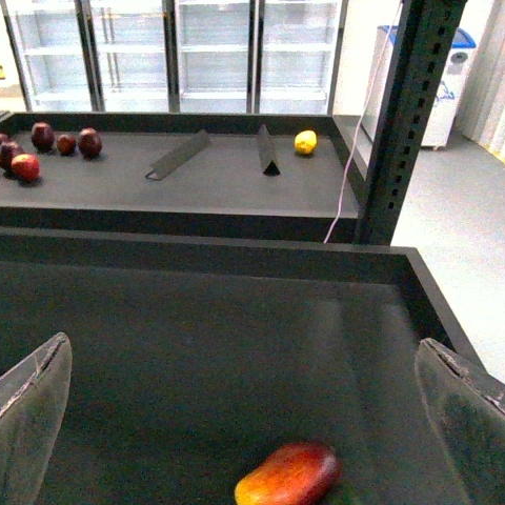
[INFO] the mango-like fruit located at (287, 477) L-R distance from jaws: 7.5 centimeters right.
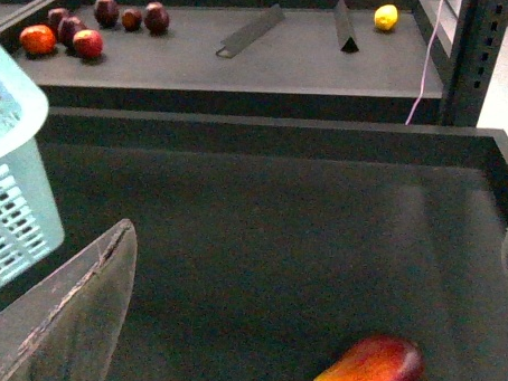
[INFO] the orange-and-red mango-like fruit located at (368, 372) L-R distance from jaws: 7.7 centimeters right.
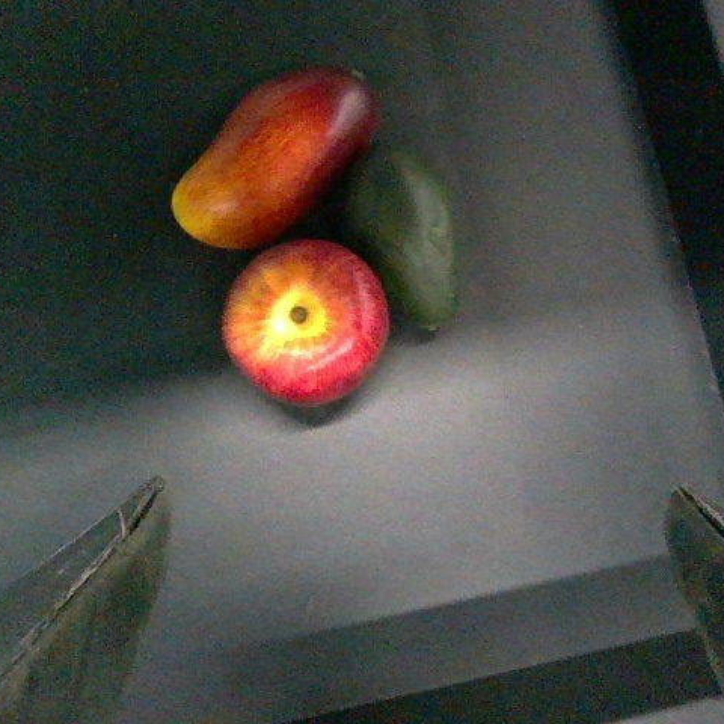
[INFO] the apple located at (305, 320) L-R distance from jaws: 3.5 centimeters left.
